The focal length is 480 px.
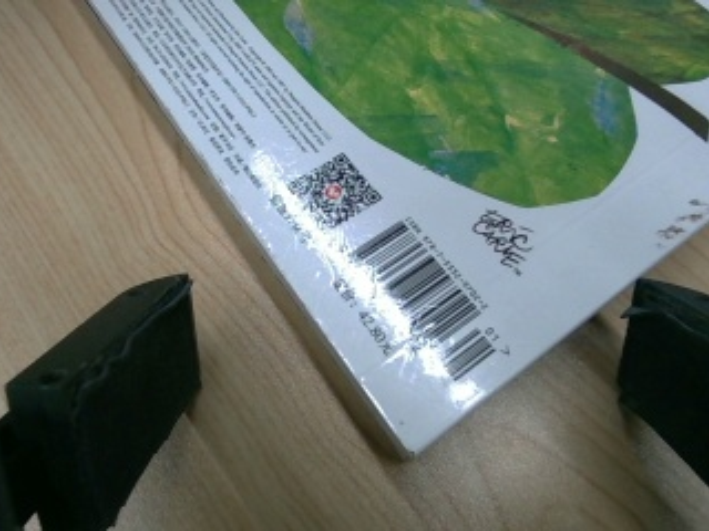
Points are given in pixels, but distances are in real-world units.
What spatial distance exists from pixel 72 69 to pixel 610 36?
144mm

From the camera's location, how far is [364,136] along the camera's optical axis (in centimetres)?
9.7

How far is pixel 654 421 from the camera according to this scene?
75 mm

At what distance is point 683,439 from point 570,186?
4.5 centimetres

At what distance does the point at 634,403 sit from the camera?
8.5cm

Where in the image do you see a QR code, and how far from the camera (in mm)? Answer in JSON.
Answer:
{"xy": [337, 191], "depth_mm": 92}

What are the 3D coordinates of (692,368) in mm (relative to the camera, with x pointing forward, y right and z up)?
(66, 48, -15)

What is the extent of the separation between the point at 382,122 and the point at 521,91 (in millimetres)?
30

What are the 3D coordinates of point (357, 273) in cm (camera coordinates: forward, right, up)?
(8.5, 0.1, -0.1)

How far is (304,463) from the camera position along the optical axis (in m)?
0.093

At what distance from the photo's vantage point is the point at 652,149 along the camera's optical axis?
4.12 inches

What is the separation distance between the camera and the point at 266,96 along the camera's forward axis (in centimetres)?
11.8

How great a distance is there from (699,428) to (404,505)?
0.050 metres

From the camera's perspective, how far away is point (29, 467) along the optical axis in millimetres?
57

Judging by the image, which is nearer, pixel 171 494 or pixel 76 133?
pixel 171 494

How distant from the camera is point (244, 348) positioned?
102 millimetres

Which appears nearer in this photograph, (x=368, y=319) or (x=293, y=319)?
(x=368, y=319)
